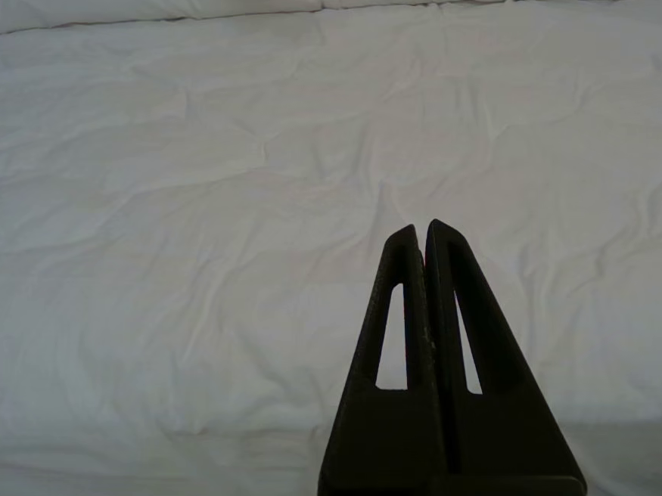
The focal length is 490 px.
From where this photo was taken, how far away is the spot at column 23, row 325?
44.7 centimetres
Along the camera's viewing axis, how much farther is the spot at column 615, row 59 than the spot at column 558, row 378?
43.5 centimetres
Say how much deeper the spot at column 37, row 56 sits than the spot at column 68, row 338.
50.2 centimetres
